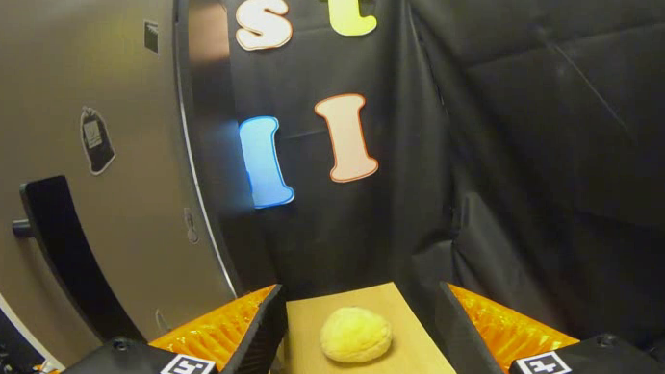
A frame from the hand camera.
Which object lies further away from the lens, pixel (445, 373) or pixel (318, 309)? -> pixel (318, 309)
Which is at a greater distance from the camera, pixel (522, 298) or pixel (144, 314)? -> pixel (522, 298)
What depth does the camera see pixel (265, 28) at? -> 86.7 cm
Report the depth value at pixel (380, 151). -> 105.3 cm
Roughly how far is pixel (144, 314) from pixel (522, 298) in the actual scene? -> 100.4 cm
how far away is pixel (506, 299) from the camera in this shot -> 84.3 cm
